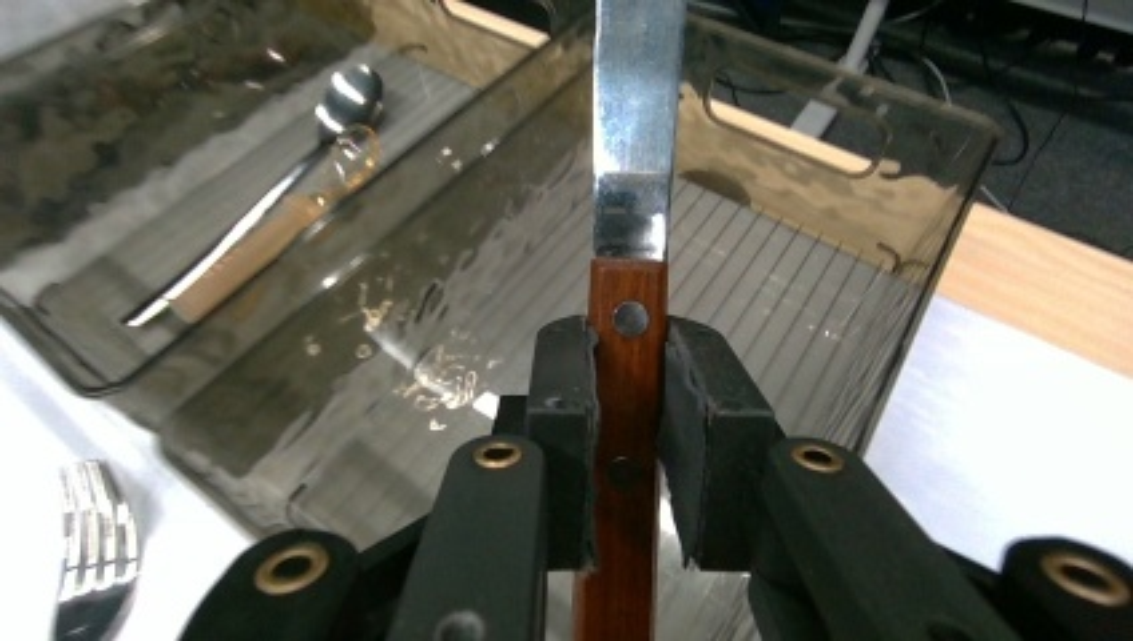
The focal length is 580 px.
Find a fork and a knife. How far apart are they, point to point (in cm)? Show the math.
Fork: at (100, 527), depth ≈ 21.1 cm
Knife: at (639, 38), depth ≈ 7.9 cm
Difference across the image ≈ 21.4 cm
Depth difference = 21.1 - 7.9 = 13.2 cm
Total distance = √(difference across the image² + depth difference²) = √(21.4² + 13.2²) = 25.1 cm
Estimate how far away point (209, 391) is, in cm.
15.8
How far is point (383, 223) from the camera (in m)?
0.21
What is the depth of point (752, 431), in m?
0.07
